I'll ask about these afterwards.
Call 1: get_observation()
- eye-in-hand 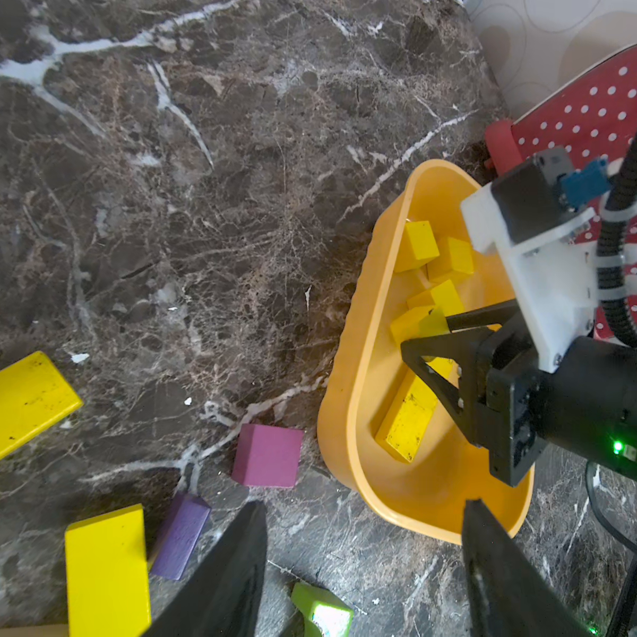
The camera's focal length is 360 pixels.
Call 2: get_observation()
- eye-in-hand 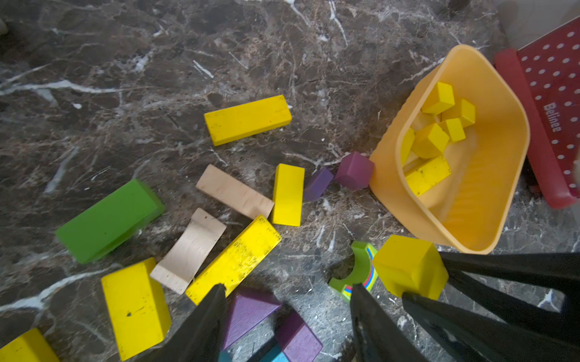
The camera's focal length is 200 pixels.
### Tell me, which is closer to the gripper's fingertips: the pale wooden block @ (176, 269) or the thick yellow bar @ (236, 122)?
pale wooden block

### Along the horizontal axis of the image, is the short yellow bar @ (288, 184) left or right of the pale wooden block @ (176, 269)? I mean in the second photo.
right

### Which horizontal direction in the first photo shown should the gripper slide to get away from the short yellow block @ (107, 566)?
right

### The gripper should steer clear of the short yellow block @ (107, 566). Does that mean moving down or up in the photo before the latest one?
up

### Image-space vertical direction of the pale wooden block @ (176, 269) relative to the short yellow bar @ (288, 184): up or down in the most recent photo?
down

